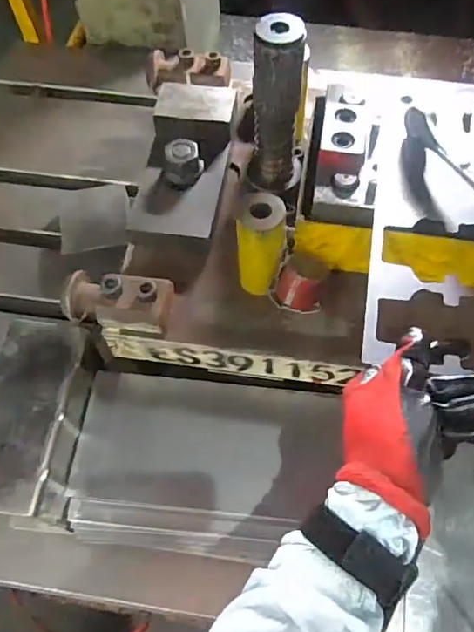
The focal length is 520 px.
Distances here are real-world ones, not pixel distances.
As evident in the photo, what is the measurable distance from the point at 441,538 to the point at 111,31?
889 millimetres

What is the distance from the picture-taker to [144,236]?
19.96 inches

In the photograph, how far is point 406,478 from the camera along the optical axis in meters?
0.281

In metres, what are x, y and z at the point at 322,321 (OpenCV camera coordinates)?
(0.080, 0.005, 0.479)

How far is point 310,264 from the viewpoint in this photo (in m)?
0.443

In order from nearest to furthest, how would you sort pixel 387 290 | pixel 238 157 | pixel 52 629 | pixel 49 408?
pixel 387 290, pixel 49 408, pixel 238 157, pixel 52 629

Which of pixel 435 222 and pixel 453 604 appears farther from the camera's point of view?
pixel 453 604

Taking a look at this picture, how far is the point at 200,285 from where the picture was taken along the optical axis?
498mm

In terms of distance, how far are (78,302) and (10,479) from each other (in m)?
0.154

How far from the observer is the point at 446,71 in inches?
44.19

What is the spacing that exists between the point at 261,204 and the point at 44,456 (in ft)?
0.879

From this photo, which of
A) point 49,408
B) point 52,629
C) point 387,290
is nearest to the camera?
point 387,290

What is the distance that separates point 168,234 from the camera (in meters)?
0.503

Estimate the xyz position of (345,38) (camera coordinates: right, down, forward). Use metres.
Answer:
(0.246, -0.625, 1.189)

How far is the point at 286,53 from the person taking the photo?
39.4 cm

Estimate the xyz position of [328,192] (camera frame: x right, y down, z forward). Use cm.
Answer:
(7.7, -10.3, 43.3)

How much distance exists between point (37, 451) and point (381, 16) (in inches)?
74.58

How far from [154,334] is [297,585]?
251mm

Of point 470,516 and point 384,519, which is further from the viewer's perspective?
point 470,516

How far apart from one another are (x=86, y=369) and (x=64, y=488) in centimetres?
10.9

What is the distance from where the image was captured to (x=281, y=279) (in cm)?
45.7

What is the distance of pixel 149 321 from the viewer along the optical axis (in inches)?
17.64

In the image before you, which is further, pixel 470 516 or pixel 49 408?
pixel 470 516
